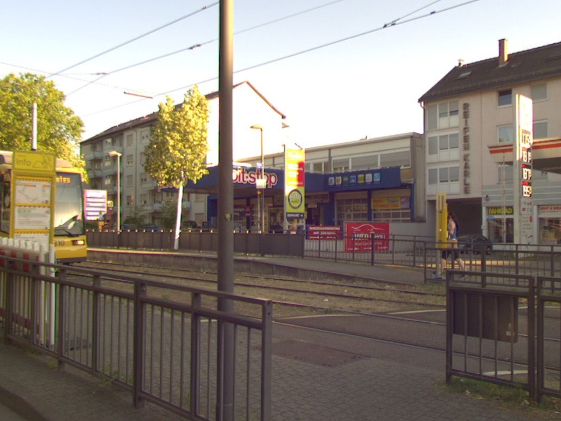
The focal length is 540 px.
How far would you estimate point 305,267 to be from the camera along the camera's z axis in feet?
50.5

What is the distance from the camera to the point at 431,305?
31.6 feet

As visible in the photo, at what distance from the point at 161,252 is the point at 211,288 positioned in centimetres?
1133

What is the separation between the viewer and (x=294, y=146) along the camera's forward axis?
3370 centimetres

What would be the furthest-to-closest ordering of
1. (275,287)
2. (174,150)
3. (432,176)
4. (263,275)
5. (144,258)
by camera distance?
(432,176) > (174,150) > (144,258) > (263,275) > (275,287)

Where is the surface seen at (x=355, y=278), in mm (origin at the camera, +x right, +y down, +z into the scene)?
(1873, 1630, 13395)

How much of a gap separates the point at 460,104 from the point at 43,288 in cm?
4010

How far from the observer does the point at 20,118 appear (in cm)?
5336

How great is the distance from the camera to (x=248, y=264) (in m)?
16.2

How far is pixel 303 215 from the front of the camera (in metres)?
33.9

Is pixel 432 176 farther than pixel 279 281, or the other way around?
pixel 432 176

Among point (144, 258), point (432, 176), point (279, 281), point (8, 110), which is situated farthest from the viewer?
point (8, 110)

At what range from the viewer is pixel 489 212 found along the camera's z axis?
39742 millimetres

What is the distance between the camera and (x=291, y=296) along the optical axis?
1109 centimetres

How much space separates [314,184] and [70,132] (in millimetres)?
28717

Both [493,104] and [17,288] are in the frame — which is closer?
[17,288]

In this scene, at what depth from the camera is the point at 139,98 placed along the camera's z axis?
27.9 meters

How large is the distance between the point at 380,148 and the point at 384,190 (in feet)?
11.6

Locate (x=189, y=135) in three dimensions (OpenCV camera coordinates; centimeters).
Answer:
(-354, -287, 2165)

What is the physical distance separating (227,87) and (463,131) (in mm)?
40288

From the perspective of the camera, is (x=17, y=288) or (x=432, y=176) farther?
(x=432, y=176)

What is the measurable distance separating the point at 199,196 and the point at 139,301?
4184 centimetres

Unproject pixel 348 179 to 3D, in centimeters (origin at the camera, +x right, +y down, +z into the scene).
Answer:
(576, -257, 4582)
